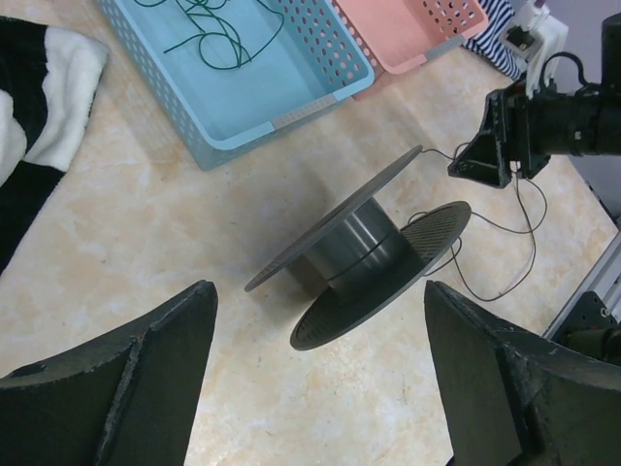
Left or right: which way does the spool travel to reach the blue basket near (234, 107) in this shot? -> Left.
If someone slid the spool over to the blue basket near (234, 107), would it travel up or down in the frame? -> Up.
